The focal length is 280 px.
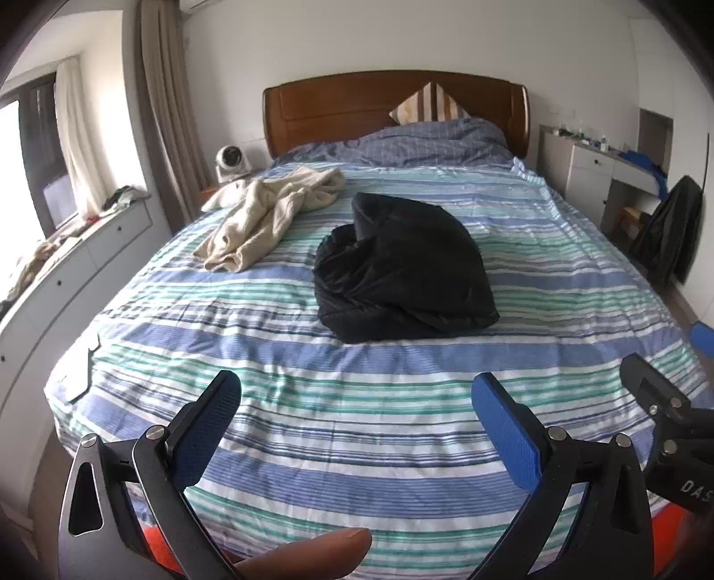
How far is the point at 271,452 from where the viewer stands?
25.0 centimetres

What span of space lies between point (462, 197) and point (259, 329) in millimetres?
800

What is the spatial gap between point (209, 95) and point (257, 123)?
507 millimetres

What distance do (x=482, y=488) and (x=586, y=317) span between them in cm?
36.3

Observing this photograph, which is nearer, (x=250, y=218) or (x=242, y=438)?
(x=242, y=438)

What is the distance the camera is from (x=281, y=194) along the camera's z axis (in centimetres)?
76.5

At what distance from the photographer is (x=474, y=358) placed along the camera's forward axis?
0.322 metres

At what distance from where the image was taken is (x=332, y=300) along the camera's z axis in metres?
0.333

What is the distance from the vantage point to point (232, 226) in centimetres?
64.7

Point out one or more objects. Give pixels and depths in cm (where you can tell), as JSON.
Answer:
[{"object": "desk", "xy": [602, 164]}, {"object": "wooden headboard", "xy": [393, 103], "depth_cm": 133.1}, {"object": "black padded jacket", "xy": [401, 272], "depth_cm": 32.3}, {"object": "white fan", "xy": [230, 162], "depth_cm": 160.3}, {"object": "cream garment", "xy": [267, 214], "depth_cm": 72.4}, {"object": "striped bed", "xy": [357, 401], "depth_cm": 29.8}]

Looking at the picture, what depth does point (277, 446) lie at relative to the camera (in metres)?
0.255

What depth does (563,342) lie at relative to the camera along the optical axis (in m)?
0.320

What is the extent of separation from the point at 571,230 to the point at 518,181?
0.505 meters

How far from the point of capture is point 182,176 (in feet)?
5.312

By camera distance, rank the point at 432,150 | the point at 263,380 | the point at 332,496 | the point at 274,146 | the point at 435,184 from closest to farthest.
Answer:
the point at 332,496 → the point at 263,380 → the point at 435,184 → the point at 432,150 → the point at 274,146

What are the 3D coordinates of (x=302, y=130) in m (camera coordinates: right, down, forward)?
(-0.334, -1.052, 1.495)

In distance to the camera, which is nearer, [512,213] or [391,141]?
[512,213]

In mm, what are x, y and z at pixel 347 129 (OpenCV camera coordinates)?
(-45, -1021, 1463)
